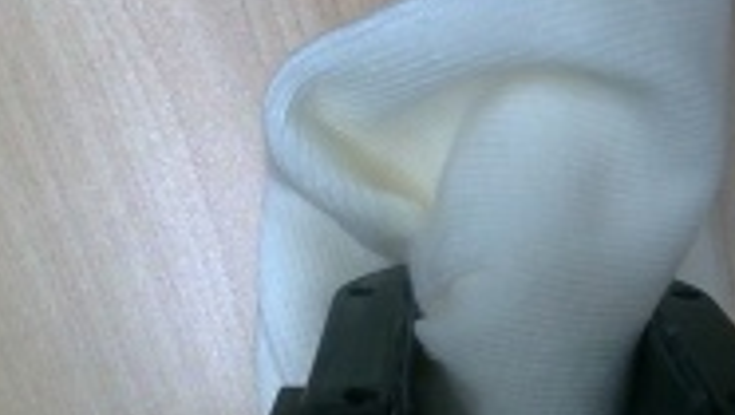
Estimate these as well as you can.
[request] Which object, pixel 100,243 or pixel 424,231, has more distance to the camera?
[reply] I'd go with pixel 100,243.
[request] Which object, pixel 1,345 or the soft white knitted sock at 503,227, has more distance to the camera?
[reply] I'd go with pixel 1,345.
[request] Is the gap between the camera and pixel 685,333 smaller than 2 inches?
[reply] no
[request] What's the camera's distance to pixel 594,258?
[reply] Estimated at 3.4 inches.
